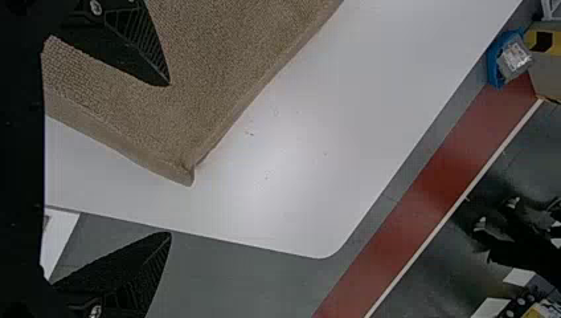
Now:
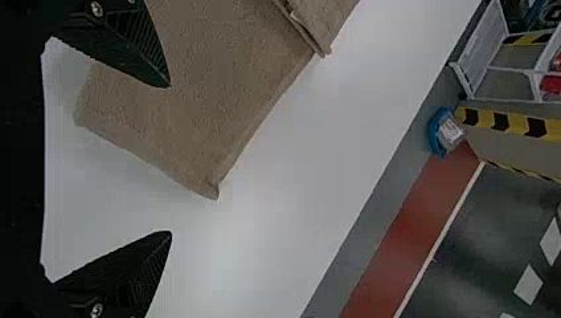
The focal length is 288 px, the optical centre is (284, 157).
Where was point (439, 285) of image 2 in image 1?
[468, 225]
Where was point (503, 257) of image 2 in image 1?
[538, 205]
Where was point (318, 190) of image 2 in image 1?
[425, 45]
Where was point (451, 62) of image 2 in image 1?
out of view
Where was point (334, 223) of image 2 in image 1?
[431, 92]
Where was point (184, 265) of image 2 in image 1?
[289, 103]
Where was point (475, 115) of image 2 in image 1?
[549, 40]
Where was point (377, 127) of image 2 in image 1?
out of view
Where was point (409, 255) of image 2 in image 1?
[444, 191]
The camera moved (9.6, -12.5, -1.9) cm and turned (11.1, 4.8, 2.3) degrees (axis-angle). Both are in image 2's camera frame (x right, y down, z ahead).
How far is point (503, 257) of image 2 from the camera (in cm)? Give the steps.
Same point in image 1: (538, 205)
Lens distortion: small
Corrected for the turn = (538, 205) rotated by (-11.1, -4.8, -2.3) degrees = (511, 250)
Parallax in x = 511 - 503 = 8 px, too small to triangulate
Depth by eye: about 397.7 cm
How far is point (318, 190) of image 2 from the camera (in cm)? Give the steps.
Same point in image 1: (425, 45)
Lens distortion: small
Corrected for the turn = (425, 45) rotated by (-11.1, -4.8, -2.3) degrees = (387, 104)
Parallax in y = 104 - 190 = -86 px
Pixels from centre = 104 - 157 = -53 px
Depth = (focal length * move down - pixels from centre * move ahead) / parallax = (288 * (-12.5) - (-53) * (-1.9)) / (-86) = (-3600 - 100.7) / (-86) = -3700.7 / (-86) = 43.0 cm
